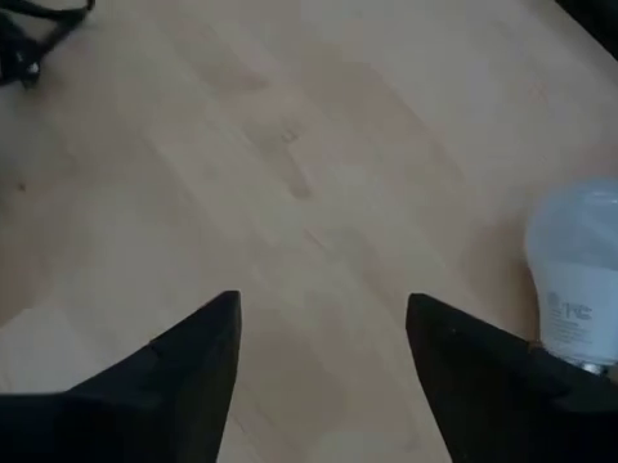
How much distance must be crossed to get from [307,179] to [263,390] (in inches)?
4.29

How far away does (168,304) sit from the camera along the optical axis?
20.2 centimetres

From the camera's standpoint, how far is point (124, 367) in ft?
0.21

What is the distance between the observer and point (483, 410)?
74 millimetres

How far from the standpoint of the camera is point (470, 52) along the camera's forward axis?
251mm

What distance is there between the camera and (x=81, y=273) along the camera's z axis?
0.20 meters

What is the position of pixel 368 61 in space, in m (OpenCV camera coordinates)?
(0.034, -0.099, 0.244)

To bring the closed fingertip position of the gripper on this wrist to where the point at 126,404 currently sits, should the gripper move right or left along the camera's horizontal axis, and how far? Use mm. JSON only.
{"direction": "left", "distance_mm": 24}

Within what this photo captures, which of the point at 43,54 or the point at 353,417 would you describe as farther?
the point at 43,54

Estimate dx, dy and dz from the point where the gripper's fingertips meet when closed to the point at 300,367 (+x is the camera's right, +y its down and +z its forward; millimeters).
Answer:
(-8, 46, 91)

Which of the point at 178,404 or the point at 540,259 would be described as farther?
the point at 540,259

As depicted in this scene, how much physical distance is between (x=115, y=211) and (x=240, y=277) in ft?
0.24

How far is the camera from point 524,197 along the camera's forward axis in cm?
23.2

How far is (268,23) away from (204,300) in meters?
0.17

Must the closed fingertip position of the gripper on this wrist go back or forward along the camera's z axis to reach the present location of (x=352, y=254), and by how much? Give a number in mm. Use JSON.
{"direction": "forward", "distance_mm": 107}

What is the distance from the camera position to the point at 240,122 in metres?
0.23

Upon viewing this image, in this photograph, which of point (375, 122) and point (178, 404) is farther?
point (375, 122)

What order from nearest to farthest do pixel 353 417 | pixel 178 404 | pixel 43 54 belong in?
pixel 178 404 < pixel 353 417 < pixel 43 54

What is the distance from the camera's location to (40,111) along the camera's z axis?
0.22m

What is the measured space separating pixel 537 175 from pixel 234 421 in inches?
8.03

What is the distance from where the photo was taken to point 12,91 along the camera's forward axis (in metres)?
0.22

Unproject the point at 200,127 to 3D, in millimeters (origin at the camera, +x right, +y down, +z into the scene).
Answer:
(-60, -57, 226)

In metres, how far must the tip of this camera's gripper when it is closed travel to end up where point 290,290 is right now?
0.10

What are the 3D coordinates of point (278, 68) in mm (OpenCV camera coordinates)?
(-18, -93, 239)

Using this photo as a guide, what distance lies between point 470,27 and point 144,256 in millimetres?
230

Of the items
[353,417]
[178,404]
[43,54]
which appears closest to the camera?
[178,404]

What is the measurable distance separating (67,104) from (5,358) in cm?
13.7
